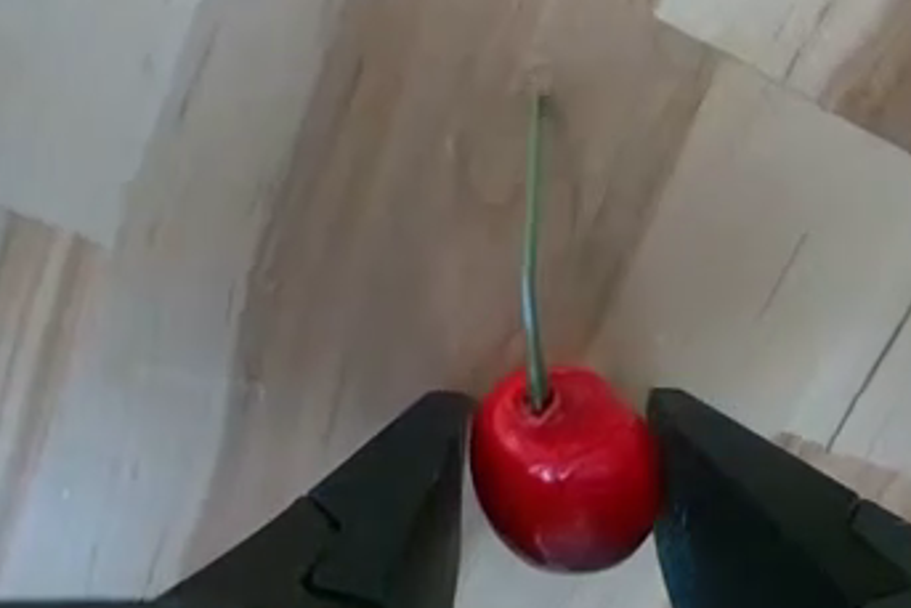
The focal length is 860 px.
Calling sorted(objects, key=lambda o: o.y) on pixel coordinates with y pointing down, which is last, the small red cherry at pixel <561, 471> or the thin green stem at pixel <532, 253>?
the small red cherry
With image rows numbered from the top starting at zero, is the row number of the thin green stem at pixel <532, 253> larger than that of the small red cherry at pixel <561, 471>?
no
